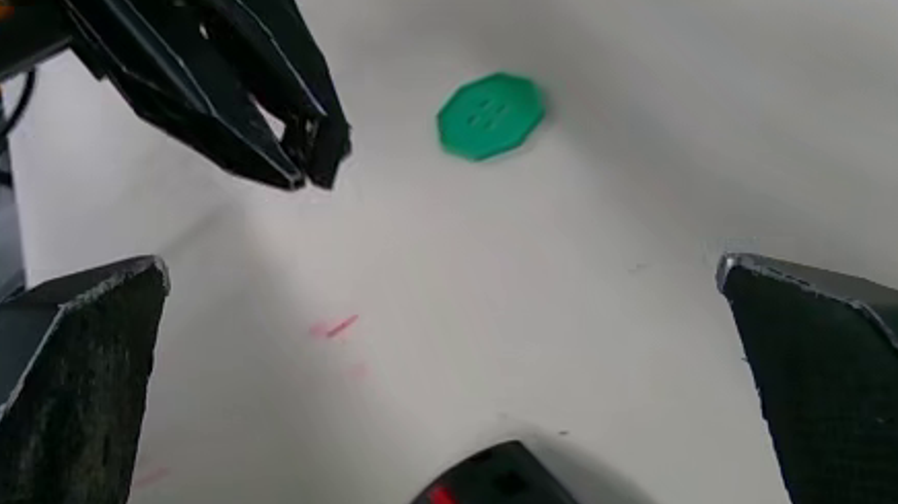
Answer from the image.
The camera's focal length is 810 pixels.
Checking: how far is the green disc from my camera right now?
13.2 inches

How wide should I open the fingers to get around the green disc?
1.8 inches

